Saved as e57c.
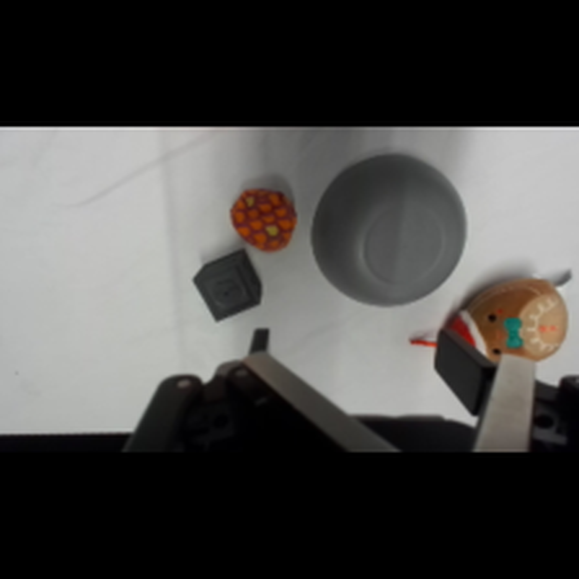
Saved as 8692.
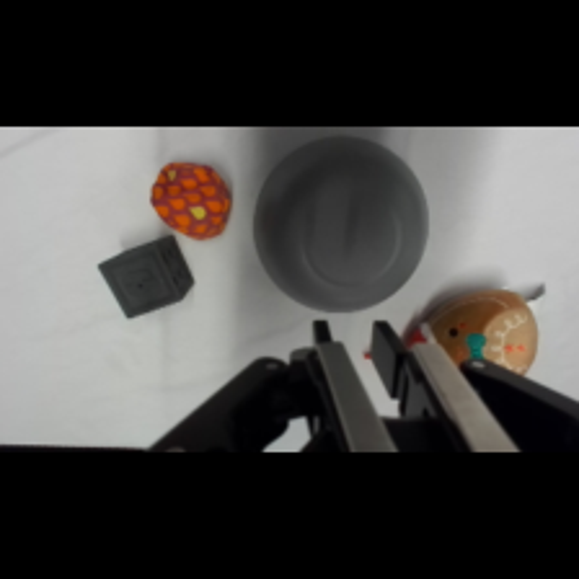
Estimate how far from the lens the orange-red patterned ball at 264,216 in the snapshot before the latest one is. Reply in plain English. Around 32.0 cm.
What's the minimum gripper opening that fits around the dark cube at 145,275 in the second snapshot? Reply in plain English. I'd put it at 6.9 cm.
